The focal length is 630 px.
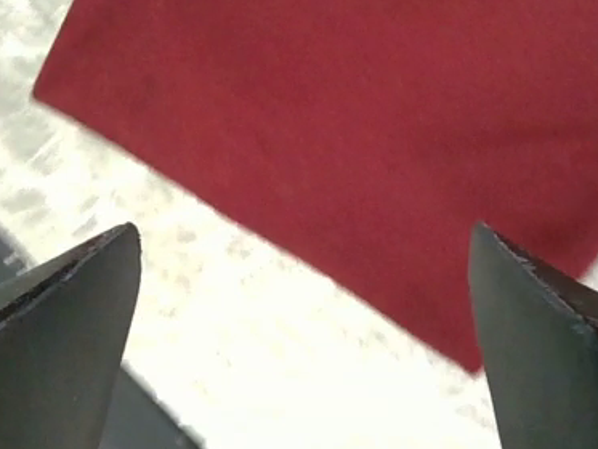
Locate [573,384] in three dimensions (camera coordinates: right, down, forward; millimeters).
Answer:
(37, 22, 87)

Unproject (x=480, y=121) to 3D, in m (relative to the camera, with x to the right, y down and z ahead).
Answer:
(0.073, -0.042, 0.250)

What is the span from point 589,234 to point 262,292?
0.511 ft

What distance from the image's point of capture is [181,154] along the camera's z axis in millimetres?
306

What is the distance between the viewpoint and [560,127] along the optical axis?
0.788 ft

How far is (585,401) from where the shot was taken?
83mm

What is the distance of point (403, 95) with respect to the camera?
10.15 inches

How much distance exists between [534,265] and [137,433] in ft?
1.063

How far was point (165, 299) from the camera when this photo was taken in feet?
1.132

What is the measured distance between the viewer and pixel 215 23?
27.5 centimetres

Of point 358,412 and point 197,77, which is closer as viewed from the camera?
point 197,77

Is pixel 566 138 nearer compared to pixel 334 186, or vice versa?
pixel 566 138

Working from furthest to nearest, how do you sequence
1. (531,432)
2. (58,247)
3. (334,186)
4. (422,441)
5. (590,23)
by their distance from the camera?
(58,247), (422,441), (334,186), (590,23), (531,432)

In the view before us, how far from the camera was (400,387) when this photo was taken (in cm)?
31.4

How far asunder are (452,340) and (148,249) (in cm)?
16.1

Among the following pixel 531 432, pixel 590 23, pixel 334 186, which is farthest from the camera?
pixel 334 186

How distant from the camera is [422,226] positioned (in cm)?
27.6

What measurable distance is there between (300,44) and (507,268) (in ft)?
0.571

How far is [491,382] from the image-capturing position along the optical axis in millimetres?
132

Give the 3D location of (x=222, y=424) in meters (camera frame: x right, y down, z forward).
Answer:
(-0.042, 0.110, 0.362)

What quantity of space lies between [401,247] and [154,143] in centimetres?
13.0

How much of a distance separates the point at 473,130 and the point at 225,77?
0.113m

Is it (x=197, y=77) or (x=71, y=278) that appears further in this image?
(x=197, y=77)
